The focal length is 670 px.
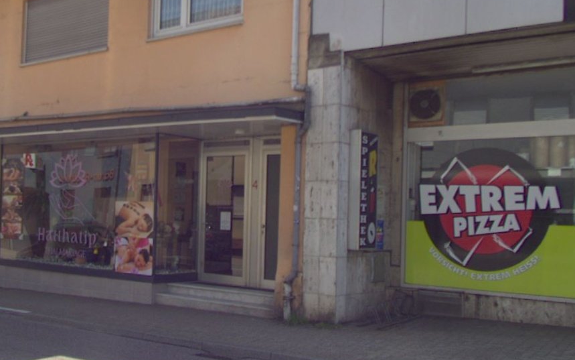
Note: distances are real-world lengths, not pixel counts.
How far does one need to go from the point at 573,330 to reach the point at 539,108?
4.86 metres

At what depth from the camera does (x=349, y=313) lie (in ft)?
30.2

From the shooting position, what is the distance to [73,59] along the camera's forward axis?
1206 centimetres

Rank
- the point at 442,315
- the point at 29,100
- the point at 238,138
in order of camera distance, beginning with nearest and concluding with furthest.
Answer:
the point at 442,315 → the point at 238,138 → the point at 29,100

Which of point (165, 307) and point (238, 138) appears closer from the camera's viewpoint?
point (165, 307)

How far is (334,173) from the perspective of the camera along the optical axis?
362 inches

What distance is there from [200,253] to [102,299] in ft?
8.28

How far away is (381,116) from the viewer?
10.0 metres

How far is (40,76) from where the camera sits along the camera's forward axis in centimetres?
1257

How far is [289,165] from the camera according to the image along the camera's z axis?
35.8 ft

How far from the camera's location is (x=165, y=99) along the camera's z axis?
10870 millimetres

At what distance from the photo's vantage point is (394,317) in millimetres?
9721

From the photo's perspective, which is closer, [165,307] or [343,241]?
[343,241]

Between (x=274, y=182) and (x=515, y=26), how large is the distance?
4.30 meters

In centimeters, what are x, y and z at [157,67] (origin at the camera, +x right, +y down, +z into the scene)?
(-217, -182, 1097)

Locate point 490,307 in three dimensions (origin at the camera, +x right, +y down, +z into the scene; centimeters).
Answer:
(269, 168, 958)

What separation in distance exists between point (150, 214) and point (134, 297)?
1.39 meters

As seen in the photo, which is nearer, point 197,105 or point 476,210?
point 476,210

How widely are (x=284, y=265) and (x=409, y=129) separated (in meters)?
2.82

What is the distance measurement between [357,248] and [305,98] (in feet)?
6.88

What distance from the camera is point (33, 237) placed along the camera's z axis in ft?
44.4

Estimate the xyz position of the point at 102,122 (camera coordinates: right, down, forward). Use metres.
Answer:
(-3.28, -1.00, 11.55)

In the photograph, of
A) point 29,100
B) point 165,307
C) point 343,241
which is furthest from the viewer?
point 29,100
